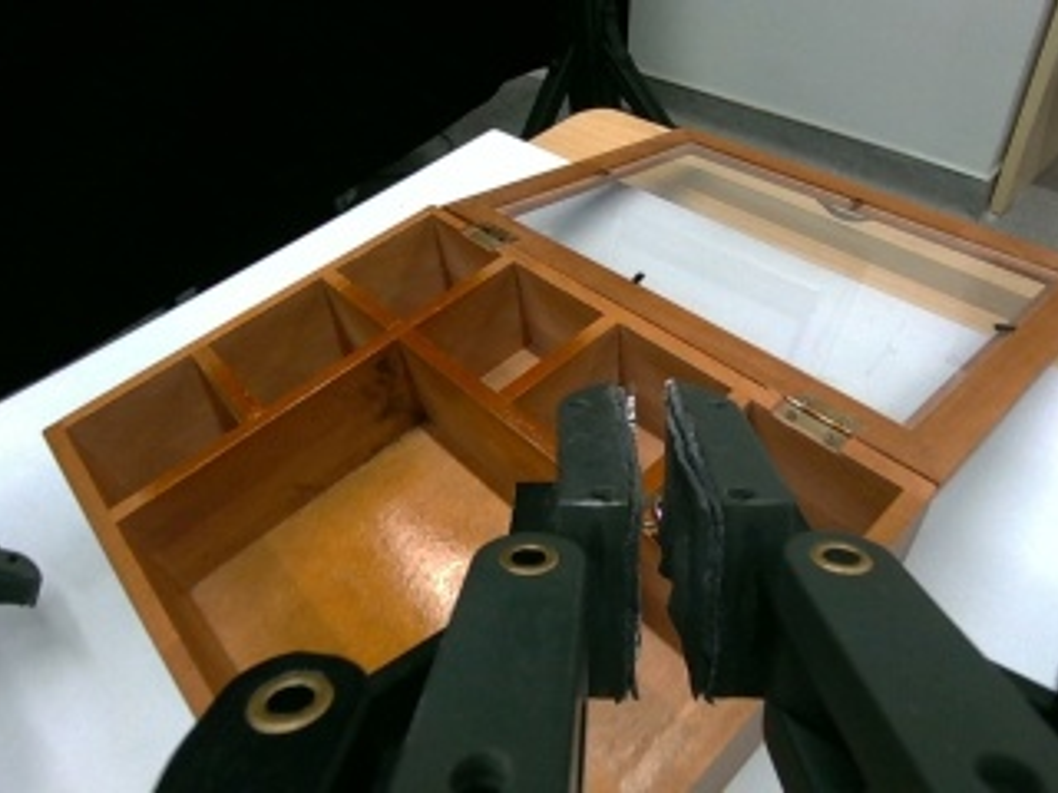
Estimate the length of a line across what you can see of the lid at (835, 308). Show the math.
Real size ≈ 25.8 cm
Endpoints: (499, 188), (1031, 379)
Apparent size = √((1031 - 499)² + (379 - 188)²) = 565 px
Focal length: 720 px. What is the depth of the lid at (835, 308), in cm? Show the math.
Depth = focal length × real size / apparent size = 720 × 25.8 / 565 = 32.9 cm
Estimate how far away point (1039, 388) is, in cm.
29.7
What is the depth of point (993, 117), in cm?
127.7
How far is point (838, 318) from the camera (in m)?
0.334
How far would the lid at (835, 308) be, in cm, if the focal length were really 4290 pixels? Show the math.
Depth = focal length × real size / apparent size = 4290 × 25.8 / 565 = 195.9 cm
